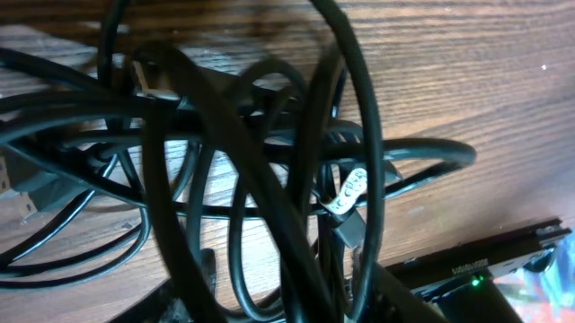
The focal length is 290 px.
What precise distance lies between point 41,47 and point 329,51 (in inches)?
3.38

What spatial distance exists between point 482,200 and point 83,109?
27.8 cm

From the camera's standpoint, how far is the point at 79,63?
84 millimetres

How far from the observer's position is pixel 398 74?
120 millimetres

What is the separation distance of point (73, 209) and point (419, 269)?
298 millimetres

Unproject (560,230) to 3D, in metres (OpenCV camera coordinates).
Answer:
(0.321, 0.081, 0.342)

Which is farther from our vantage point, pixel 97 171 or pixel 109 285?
pixel 109 285

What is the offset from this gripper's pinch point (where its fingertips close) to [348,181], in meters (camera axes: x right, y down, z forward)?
(0.021, -0.027, 0.004)

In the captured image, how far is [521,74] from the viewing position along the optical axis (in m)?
0.141

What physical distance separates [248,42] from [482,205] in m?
0.253

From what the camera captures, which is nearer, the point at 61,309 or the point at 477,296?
the point at 61,309

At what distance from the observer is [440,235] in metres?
0.276

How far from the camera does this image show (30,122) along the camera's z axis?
7.0cm

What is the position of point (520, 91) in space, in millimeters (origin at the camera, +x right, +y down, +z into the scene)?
(121, -37, 150)

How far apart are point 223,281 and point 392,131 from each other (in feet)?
0.535

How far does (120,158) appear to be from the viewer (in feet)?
0.329

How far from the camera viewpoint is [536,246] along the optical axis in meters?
0.325

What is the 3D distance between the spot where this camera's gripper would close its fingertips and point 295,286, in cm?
3.6

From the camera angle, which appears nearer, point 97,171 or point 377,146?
point 377,146

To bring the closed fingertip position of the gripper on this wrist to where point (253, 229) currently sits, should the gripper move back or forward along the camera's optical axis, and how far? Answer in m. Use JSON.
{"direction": "forward", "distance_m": 0.082}

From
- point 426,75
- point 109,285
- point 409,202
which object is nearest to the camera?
point 426,75

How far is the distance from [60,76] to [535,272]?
50.4cm

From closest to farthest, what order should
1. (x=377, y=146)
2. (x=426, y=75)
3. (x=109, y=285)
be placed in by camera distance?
(x=377, y=146), (x=426, y=75), (x=109, y=285)

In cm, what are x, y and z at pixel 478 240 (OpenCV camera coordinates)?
(20.9, 8.7, 31.8)

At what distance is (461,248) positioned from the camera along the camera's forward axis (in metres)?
0.311

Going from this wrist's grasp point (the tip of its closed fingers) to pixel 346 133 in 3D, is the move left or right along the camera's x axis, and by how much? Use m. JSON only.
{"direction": "right", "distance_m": 0.021}

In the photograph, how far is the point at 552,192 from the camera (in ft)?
0.905
